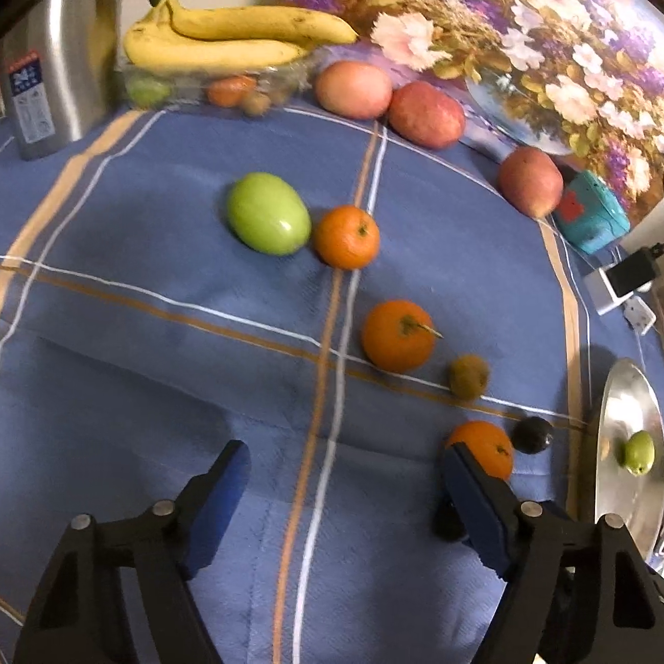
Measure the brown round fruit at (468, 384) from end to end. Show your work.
True span ~ 2.8 cm
Edges: (468, 353), (468, 403)
Apparent span = 403 - 353 = 50 px
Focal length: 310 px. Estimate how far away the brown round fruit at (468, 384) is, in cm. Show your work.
Depth = focal length * true span / apparent span = 310 * 2.8 / 50 = 17.4 cm
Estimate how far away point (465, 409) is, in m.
0.173
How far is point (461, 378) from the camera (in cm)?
16.2
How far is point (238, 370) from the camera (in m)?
0.141
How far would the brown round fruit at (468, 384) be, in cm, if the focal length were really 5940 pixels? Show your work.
Depth = focal length * true span / apparent span = 5940 * 2.8 / 50 = 332.6 cm
